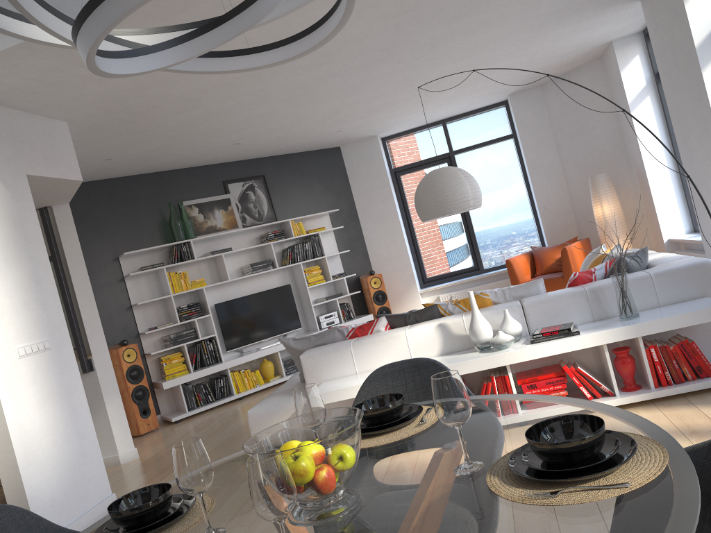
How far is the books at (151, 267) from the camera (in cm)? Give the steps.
Endpoints: (138, 269), (164, 264)
Real size ~ 32.1 cm
Size in pixels = sqrt((164 - 138)**2 + (269 - 264)**2) = 26 px
Focal length ~ 620 px
Distance = focal length * real size / size in pixels = 620 * 32.1 / 26 = 765.5 cm
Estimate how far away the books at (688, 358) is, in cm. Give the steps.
Endpoints: (674, 335), (706, 377)
Real size ~ 31.8 cm
Size in pixels = sqrt((706 - 674)**2 + (377 - 335)**2) = 53 px
Distance = focal length * real size / size in pixels = 620 * 31.8 / 53 = 372.0 cm
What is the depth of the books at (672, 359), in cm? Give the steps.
Endpoints: (662, 340), (681, 383)
Real size ~ 28.6 cm
Size in pixels = sqrt((681 - 662)**2 + (383 - 340)**2) = 47 px
Distance = focal length * real size / size in pixels = 620 * 28.6 / 47 = 377.3 cm
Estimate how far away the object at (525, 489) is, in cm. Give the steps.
Endpoints: (489, 487), (668, 458)
Real size ~ 37.3 cm
Size in pixels = sqrt((668 - 489)**2 + (487 - 458)**2) = 181 px
Distance = focal length * real size / size in pixels = 620 * 37.3 / 181 = 127.8 cm
